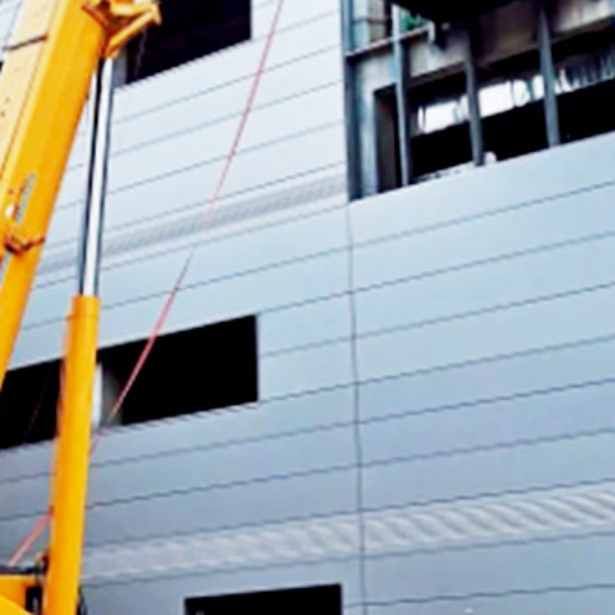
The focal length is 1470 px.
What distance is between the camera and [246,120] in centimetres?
2726

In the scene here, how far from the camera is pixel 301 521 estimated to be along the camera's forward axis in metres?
24.6

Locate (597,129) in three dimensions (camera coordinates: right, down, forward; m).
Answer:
(5.14, -3.16, 26.06)

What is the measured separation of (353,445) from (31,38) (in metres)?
10.8

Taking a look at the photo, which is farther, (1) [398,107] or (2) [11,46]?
(1) [398,107]

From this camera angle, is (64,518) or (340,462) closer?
(64,518)

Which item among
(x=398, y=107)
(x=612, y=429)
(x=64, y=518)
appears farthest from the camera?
(x=398, y=107)

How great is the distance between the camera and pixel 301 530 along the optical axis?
24565 millimetres

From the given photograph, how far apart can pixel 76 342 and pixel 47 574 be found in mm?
2306

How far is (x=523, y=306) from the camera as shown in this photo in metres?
22.5

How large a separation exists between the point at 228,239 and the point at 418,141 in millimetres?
3893

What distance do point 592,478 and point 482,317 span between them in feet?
10.1

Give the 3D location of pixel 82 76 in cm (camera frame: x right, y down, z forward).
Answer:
(-240, -246, 1544)

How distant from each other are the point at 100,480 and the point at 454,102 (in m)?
9.70

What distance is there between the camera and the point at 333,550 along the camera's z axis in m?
24.1

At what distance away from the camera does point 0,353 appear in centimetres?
1420

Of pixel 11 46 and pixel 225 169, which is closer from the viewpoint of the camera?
pixel 11 46

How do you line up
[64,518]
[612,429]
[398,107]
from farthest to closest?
[398,107] > [612,429] > [64,518]

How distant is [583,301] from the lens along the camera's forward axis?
72.0 ft

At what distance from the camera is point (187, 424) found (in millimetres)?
26592

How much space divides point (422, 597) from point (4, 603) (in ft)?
33.8

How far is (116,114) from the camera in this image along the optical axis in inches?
1165

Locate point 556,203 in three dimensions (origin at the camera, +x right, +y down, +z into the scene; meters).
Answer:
(3.80, -1.60, 22.58)
